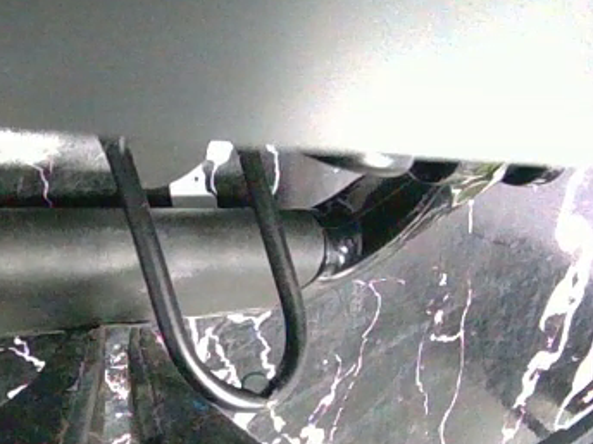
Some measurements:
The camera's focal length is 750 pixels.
How far apart are the spot at (230, 429) and the spot at (530, 262) in real space, point to point? (Unit: centimeters) Leave out the unit.
19.2
please estimate depth for the spot at (150, 417)
(Unit: centimeters) Leave out the unit.
9.1
How far from the camera would you say the spot at (185, 298) is? (Unit: centimeters) Leave out the unit.
13.3
Which is closer: the spot at (387, 388), the spot at (230, 429)?
spot at (230, 429)
So how far away from us is the spot at (530, 262) in this picture? (Unit: centimeters) Leave out the unit.
26.2
Tell me how far into the scene the spot at (149, 174) sits, measured from the camera. (Unit: centimeters) Leave out the unit.
12.0
